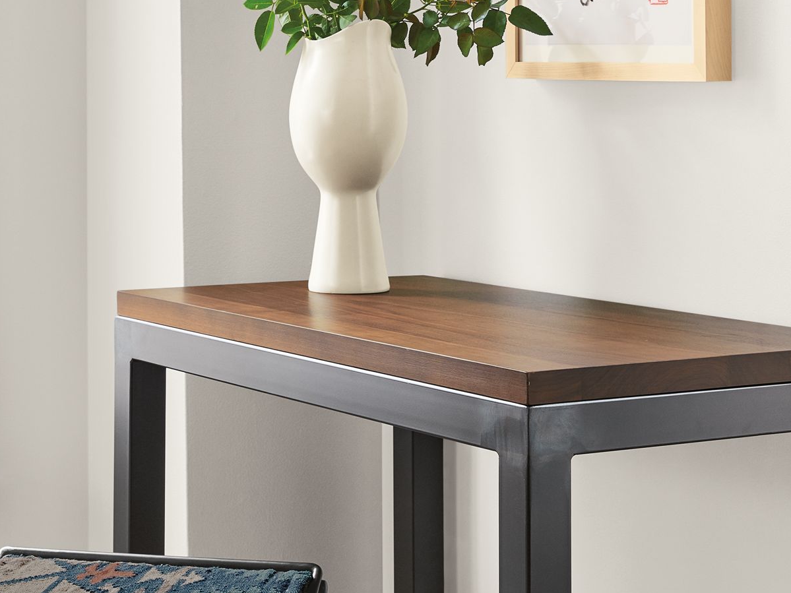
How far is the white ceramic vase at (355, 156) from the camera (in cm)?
244.5
